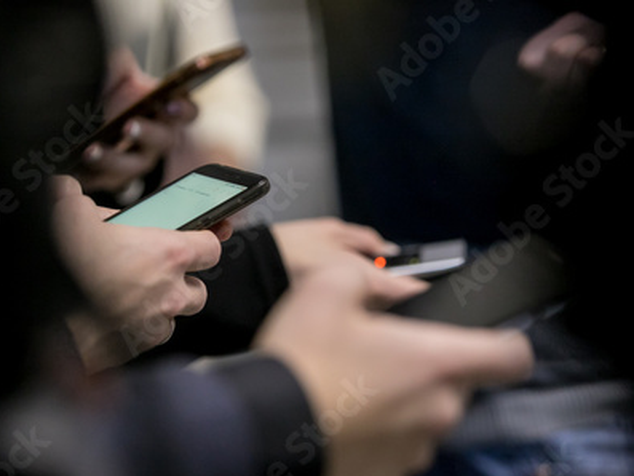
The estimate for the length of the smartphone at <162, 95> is one hundred thirty millimetres.
